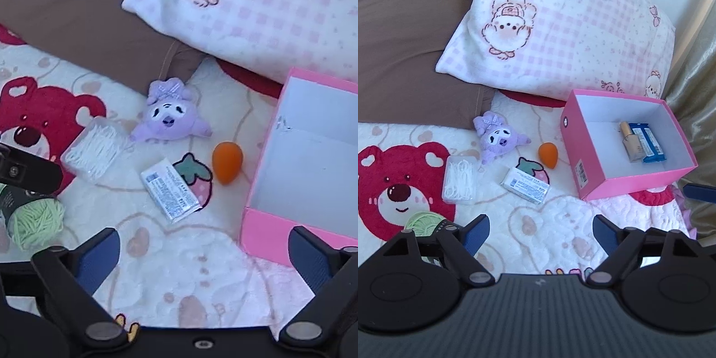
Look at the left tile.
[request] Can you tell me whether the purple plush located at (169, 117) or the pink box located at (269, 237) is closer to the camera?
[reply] The pink box sits closer.
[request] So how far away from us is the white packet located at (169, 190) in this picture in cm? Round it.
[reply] It's about 41 cm away.
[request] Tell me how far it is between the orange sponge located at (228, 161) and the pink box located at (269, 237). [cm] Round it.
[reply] My estimate is 13 cm.
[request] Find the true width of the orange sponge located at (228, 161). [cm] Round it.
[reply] Maybe 4 cm.
